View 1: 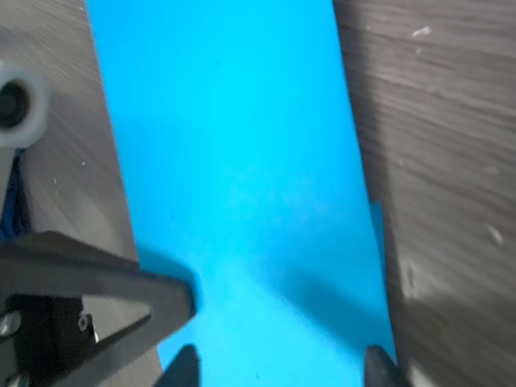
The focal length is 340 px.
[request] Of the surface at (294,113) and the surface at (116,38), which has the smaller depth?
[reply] The surface at (294,113).
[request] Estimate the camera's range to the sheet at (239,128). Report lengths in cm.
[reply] 12.2 cm.
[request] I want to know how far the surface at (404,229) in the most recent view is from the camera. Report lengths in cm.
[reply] 9.5 cm.
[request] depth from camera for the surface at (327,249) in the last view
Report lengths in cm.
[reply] 11.0 cm.
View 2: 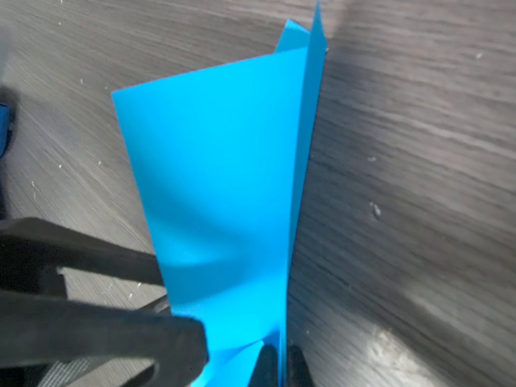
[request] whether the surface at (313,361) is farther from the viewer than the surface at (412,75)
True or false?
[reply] True.
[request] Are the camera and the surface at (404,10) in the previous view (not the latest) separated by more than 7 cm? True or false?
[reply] True.
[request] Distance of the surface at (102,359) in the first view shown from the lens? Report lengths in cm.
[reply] 14.1 cm.
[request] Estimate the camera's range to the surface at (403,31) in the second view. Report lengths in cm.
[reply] 9.3 cm.
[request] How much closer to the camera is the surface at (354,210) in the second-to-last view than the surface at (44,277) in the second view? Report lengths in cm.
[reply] 3.7 cm.
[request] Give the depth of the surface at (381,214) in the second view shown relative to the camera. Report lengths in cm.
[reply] 10.4 cm.
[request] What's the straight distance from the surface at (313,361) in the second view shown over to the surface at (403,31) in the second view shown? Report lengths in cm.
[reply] 11.2 cm.
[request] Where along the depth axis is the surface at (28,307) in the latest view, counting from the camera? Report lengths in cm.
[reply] 9.0 cm.
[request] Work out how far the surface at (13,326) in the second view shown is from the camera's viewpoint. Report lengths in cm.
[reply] 8.5 cm.
